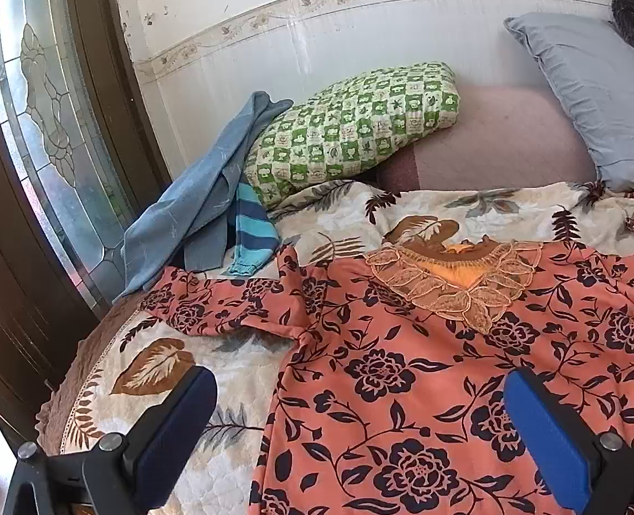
(1) Can you see the grey pillow?
Solution: Yes
(2) Where in the image can you see a blue garment?
Solution: [199, 200]
(3) Find a green checked pillow and give the pixel.
Solution: [354, 128]
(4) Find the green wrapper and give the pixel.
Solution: Not in view
(5) Point to a leaf-print bedspread.
Solution: [226, 367]
